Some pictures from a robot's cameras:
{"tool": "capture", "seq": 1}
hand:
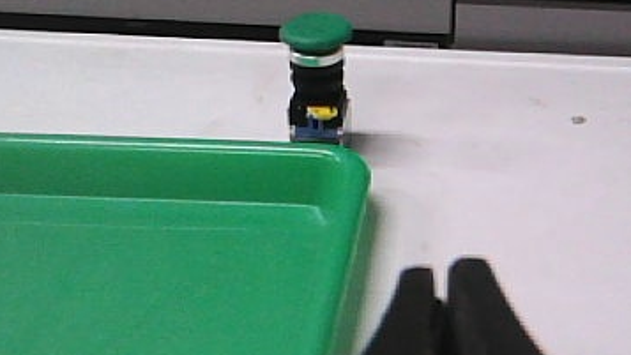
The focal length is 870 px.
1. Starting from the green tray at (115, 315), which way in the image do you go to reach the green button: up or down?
Up
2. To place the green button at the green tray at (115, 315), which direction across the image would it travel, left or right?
Left
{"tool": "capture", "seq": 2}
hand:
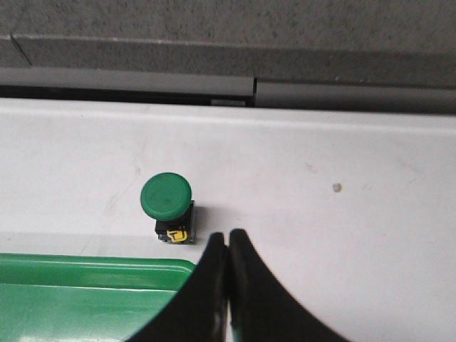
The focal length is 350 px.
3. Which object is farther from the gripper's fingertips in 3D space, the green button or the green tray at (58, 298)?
The green tray
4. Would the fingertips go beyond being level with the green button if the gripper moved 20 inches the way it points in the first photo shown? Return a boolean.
True
